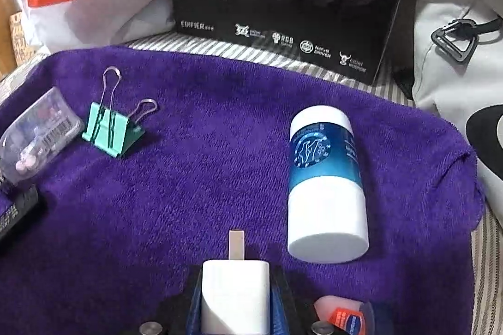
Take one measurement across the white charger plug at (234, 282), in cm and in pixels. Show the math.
Real size ≈ 2.5 cm
Edges: (201, 282), (269, 283)
Size in pixels = √((269 - 201)² + (283 - 282)²) = 68 px
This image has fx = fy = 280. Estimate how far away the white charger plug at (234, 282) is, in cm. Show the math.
Depth = focal length · real size / size in pixels = 280 · 2.5 / 68 = 10.3 cm
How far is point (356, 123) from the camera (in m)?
0.153
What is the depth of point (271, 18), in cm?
20.8
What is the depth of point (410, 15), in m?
0.160
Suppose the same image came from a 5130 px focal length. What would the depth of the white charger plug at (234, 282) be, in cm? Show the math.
Depth = focal length · real size / size in pixels = 5130 · 2.5 / 68 = 188.6 cm
